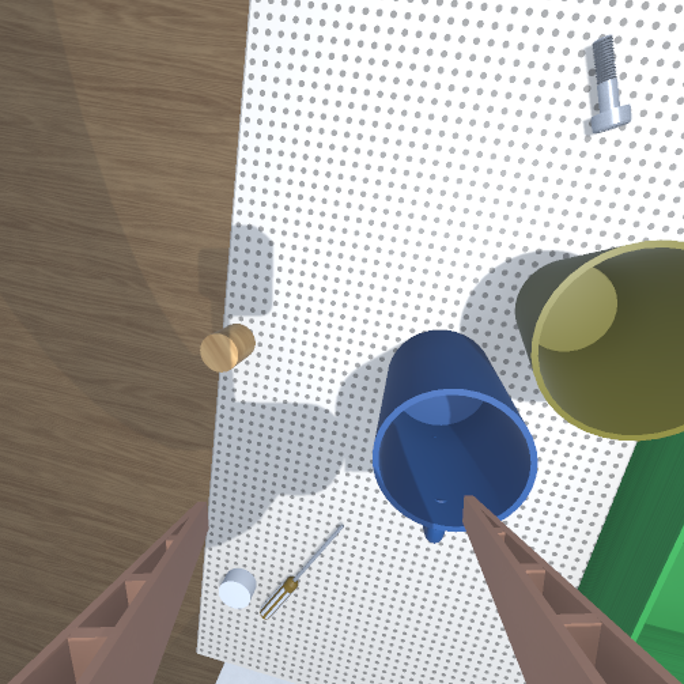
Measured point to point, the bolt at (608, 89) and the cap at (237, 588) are 45 centimeters apart.
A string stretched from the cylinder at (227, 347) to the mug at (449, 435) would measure 17 centimeters.
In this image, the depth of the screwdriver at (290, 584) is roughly 36 centimeters.
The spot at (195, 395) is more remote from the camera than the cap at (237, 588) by 79 centimeters.
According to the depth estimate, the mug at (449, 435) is 29 centimeters from the camera.
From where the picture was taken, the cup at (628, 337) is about 25 centimeters away.
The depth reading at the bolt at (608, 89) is 23 centimeters.
